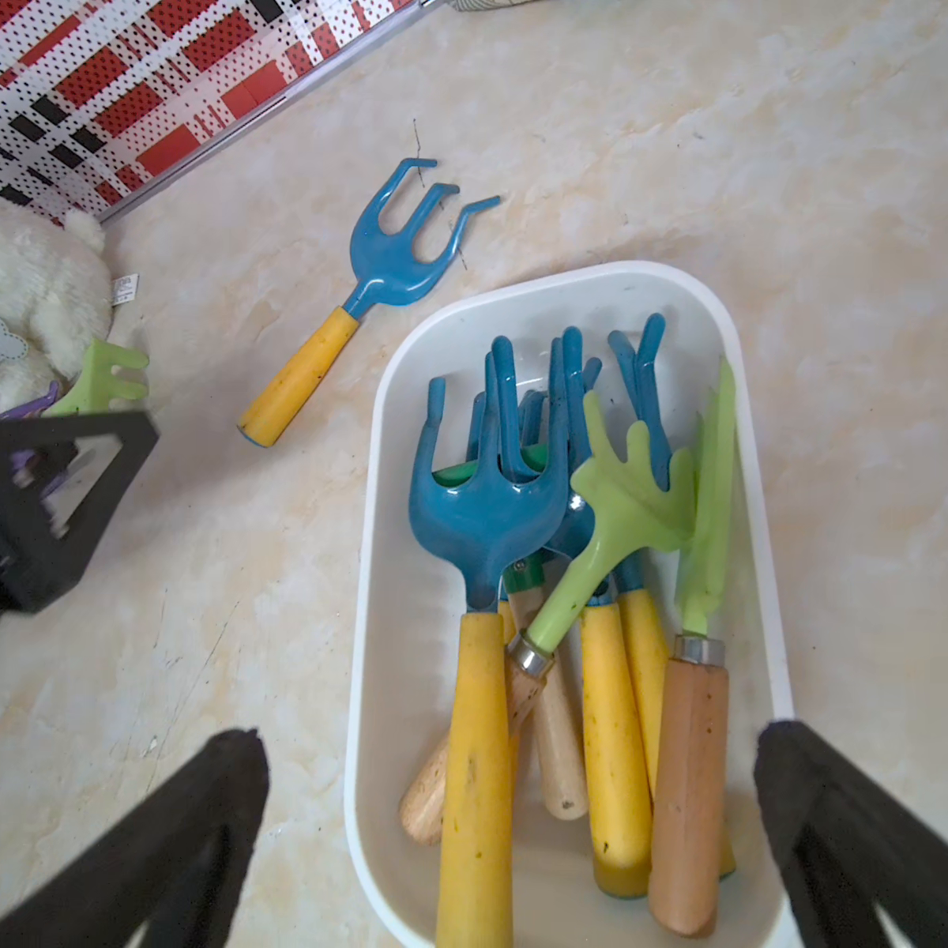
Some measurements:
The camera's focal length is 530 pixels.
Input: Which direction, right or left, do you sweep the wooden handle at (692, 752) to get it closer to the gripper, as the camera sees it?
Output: left
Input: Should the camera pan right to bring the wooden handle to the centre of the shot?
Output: yes
